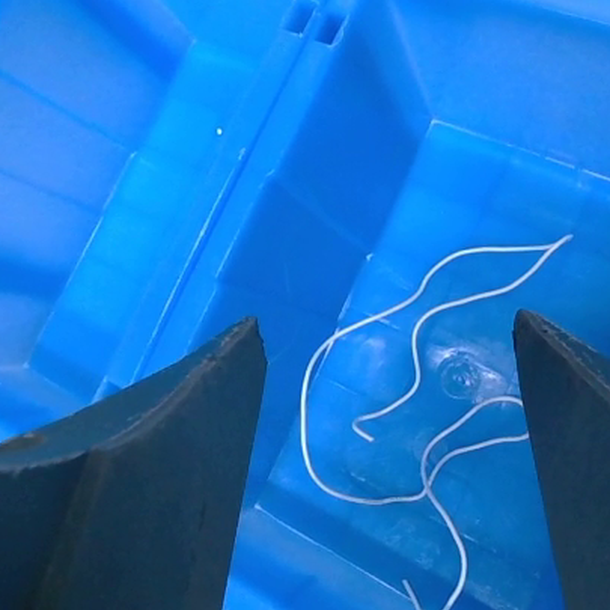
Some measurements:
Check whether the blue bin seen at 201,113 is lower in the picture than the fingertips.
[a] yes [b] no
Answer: b
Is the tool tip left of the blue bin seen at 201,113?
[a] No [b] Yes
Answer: a
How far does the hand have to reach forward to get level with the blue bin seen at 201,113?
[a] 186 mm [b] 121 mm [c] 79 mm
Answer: a
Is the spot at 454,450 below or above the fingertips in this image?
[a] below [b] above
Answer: a
